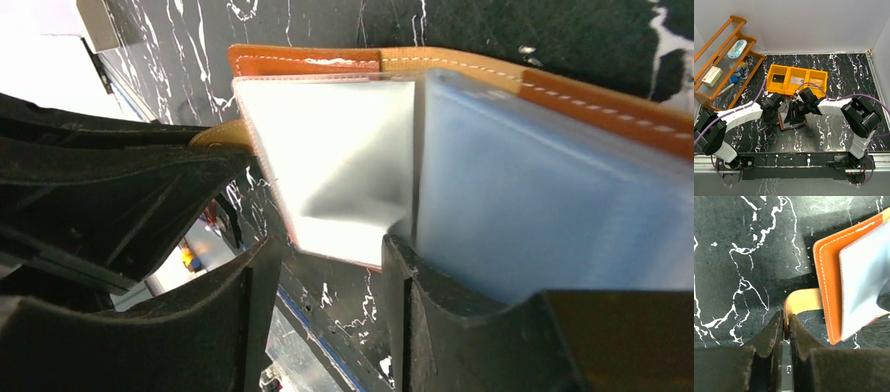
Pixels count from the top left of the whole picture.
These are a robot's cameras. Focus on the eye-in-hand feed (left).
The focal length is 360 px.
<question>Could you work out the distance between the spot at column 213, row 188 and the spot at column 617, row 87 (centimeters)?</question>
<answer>15.7</answer>
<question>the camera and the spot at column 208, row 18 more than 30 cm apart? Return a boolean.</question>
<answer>False</answer>
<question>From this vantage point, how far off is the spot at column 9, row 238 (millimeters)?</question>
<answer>110</answer>
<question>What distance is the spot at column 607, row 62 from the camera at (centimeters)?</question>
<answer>7.1</answer>
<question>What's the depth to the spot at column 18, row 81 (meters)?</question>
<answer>0.511</answer>
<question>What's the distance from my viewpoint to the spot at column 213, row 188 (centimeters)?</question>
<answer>17.1</answer>
